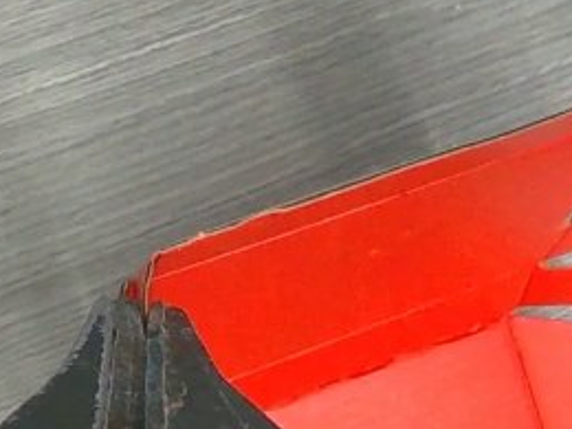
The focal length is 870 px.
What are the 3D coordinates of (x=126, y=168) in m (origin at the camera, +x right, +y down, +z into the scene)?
(-0.050, -0.014, 0.264)

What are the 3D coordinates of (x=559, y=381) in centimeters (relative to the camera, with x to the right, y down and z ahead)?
(8.4, 5.2, 28.3)

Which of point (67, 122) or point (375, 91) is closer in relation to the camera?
point (67, 122)

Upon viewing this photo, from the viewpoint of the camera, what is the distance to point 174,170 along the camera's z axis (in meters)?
0.269

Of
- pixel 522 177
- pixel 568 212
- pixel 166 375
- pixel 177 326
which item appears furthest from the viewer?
pixel 568 212

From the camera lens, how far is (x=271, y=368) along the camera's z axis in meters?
0.225

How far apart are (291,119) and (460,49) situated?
6.5 cm

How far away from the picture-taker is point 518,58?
30.8 cm

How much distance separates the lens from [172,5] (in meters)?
0.277

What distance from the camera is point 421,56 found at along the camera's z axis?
29.8cm

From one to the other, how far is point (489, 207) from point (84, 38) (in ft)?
0.459

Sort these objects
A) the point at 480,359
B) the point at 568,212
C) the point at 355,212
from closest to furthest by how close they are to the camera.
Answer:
the point at 355,212
the point at 568,212
the point at 480,359

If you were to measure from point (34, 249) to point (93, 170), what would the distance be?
3.0 cm

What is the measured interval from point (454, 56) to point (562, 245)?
8.8cm

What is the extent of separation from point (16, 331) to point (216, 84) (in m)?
0.099

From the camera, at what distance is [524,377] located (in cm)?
28.2

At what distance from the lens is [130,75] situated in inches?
10.62

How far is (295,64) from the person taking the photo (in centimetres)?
28.5

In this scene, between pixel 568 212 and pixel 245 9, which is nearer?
pixel 568 212

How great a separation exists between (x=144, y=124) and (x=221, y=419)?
0.186 meters

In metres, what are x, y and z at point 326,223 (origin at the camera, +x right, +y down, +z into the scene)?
(0.007, 0.002, 0.167)

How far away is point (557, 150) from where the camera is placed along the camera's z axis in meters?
0.185

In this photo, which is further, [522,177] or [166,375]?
[522,177]
